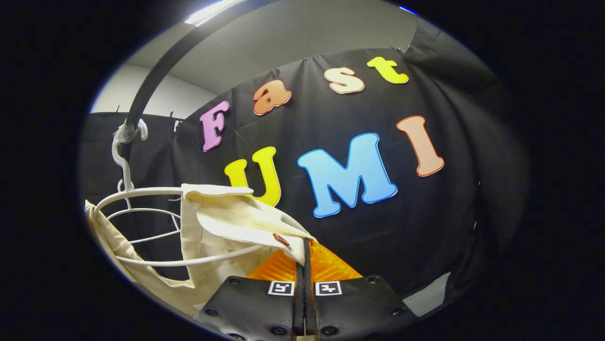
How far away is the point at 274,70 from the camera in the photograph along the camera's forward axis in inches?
27.71

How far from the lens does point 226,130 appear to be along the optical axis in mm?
737

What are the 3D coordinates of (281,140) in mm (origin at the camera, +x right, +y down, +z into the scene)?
(-97, -165, 645)

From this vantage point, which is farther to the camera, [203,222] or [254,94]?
[254,94]

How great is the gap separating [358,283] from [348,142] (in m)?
0.57

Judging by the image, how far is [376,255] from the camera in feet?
1.75

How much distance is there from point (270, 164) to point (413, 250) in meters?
0.83

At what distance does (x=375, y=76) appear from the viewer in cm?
55.4

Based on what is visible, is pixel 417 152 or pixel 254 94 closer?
pixel 417 152

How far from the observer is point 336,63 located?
61.2 centimetres

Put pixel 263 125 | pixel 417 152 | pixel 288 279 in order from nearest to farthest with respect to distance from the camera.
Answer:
pixel 288 279 < pixel 417 152 < pixel 263 125

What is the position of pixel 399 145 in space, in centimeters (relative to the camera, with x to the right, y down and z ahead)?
(38.5, -13.1, 51.6)

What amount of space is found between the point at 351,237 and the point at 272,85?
94.0 cm

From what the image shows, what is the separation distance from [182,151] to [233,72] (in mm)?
1868

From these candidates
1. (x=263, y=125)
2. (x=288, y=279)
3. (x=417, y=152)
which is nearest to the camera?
(x=288, y=279)

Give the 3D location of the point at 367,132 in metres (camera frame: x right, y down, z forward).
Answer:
(0.255, -0.188, 0.553)

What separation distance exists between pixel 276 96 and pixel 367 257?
0.98m

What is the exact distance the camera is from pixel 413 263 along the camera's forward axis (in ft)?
1.58

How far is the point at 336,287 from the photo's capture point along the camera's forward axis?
0.201 ft

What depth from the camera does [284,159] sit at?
634 millimetres

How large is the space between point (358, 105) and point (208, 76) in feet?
8.35

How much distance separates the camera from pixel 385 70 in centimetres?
53.4

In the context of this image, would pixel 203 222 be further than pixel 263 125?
No
